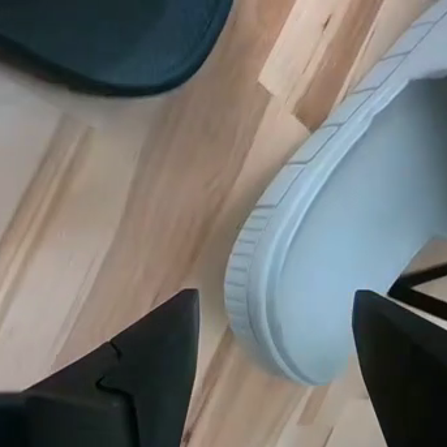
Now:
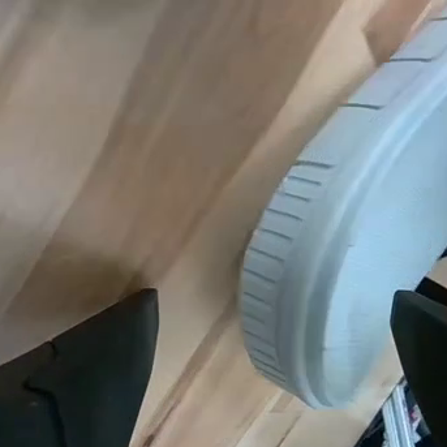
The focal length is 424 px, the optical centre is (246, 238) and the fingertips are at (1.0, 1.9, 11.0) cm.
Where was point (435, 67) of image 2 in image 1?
[341, 128]
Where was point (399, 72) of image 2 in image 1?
[322, 135]
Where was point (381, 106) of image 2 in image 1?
[308, 161]
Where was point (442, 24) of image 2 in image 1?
[354, 96]
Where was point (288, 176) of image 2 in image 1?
[250, 216]
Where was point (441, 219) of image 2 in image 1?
[401, 235]
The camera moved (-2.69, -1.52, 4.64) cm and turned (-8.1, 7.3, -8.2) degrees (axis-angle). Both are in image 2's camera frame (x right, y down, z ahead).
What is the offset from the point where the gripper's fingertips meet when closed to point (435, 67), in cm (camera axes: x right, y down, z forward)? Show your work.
In image 1: (341, 128)
Lens distortion: small
With the camera's turn undone = (341, 128) rotated by (8.1, -7.3, 8.2) degrees = (308, 76)
Shift in x = 308 − 435 = -127 px
Pixels from centre = 308 − 246 = 62 px
Depth = (focal length × move right − pixels from centre × move ahead) ÷ shift = (424 × (-2.69) − 62 × 4.64) ÷ (-127) = (-1140.56 − 287.68) ÷ (-127) = -1428.24 ÷ (-127) = 11.2 cm
Right of the camera = (x − centre x) × depth ÷ focal length = (435 − 246) × 11.2 ÷ 424 = 5.0 cm
Down from the camera = (y − centre y) × depth ÷ focal length = (67 − 238) × 11.2 ÷ 424 = -4.5 cm
From the fingertips = (right, down, depth) − fingertips = (5.0, -4.5, 11.2) − (1.0, 1.9, 11.0) = (4.0, -6.4, 0.2) cm
Would closing now pinch that exact spot? no
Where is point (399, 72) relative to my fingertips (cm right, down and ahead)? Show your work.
In image 1: (322, 135)
Lens distortion: small
With the camera's turn undone = (322, 135) rotated by (8.1, -7.3, 8.2) degrees = (288, 80)
Shift in x = 288 − 399 = -111 px
Pixels from centre = 288 − 246 = 42 px
Depth = (focal length × move right − pixels from centre × move ahead) ÷ shift = (424 × (-2.69) − 42 × 4.64) ÷ (-111) = (-1140.56 − 194.88) ÷ (-111) = -1335.44 ÷ (-111) = 12.0 cm
Right of the camera = (x − centre x) × depth ÷ focal length = (399 − 246) × 12.0 ÷ 424 = 4.3 cm
Down from the camera = (y − centre y) × depth ÷ focal length = (72 − 238) × 12.0 ÷ 424 = -4.7 cm
From the fingertips = (right, down, depth) − fingertips = (4.3, -4.7, 12.0) − (1.0, 1.9, 11.0) = (3.3, -6.6, 1.0) cm
Would closing now pinch that exact spot? no
